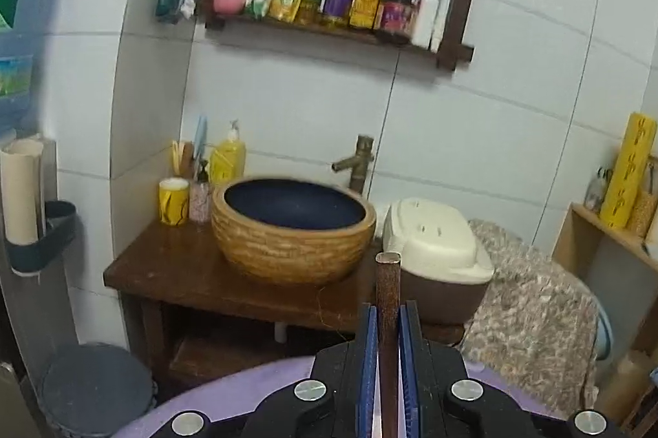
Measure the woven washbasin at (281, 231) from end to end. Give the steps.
Actual size ≈ 34.6 cm
Edge pixels: (211, 224), (371, 241)
Size in pixels = √((371 - 211)² + (241 - 224)²) = 161 px
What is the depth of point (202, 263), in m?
0.819
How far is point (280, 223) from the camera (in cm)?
100.1
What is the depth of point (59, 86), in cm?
58.8
